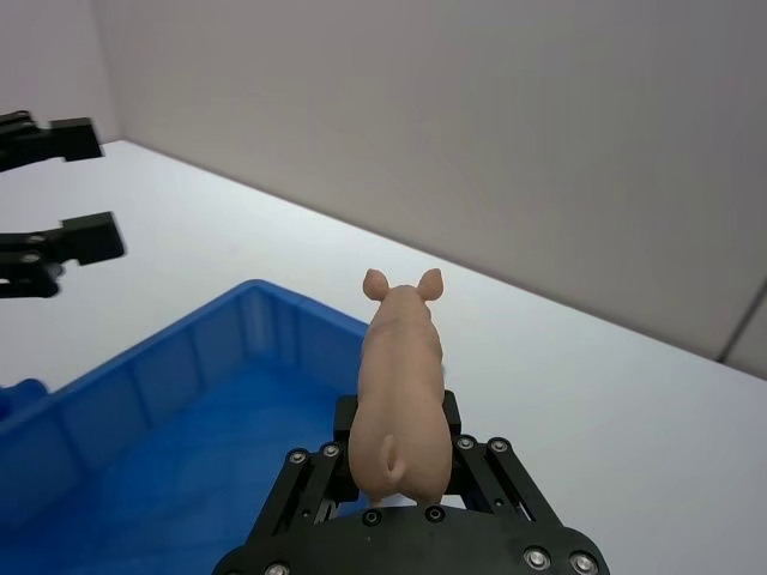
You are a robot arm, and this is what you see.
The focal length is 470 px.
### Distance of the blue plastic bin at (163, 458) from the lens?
The blue plastic bin at (163, 458) sits about 316 mm away.

